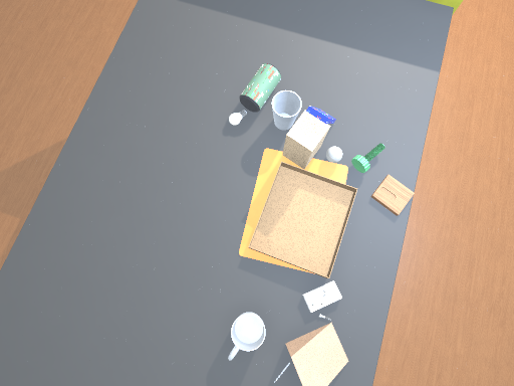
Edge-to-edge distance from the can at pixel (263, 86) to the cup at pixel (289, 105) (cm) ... 4
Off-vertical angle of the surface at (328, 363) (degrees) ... 42
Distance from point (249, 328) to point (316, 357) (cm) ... 17
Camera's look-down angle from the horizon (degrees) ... 76
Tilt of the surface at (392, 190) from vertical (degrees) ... 84
